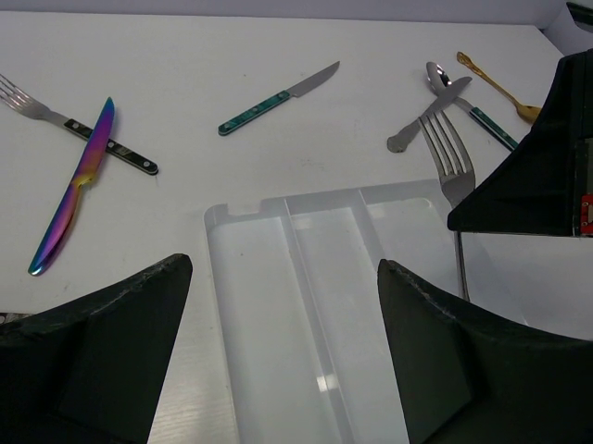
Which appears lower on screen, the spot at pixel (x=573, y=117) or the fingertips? the fingertips
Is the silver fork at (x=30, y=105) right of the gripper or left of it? left
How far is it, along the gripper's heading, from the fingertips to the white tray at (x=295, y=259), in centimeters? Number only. 11.6
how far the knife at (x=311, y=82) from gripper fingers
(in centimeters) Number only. 41.8
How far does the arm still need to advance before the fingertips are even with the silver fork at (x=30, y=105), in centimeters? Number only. 27.2
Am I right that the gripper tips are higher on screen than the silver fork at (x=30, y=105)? no
